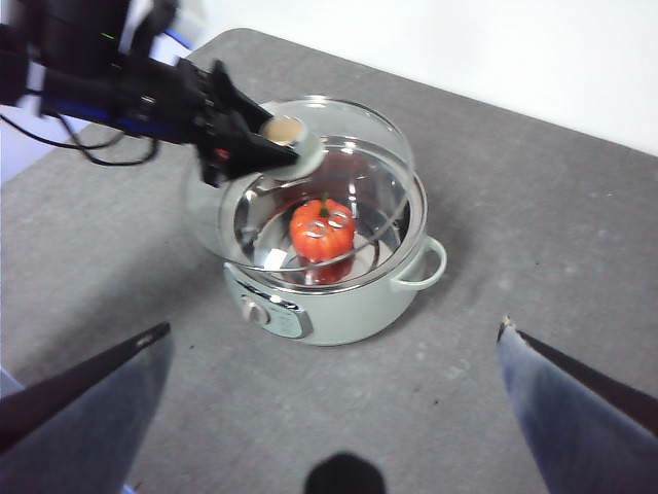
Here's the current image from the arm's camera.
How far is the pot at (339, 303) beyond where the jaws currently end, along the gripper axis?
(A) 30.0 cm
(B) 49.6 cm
(A) 30.0 cm
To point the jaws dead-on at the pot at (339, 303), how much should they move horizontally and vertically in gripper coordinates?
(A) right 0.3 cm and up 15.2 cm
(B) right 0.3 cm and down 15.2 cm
(B) right 0.3 cm and down 15.2 cm
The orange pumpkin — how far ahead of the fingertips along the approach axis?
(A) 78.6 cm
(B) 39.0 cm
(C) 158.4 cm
(B) 39.0 cm
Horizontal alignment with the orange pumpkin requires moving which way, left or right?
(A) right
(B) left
(B) left
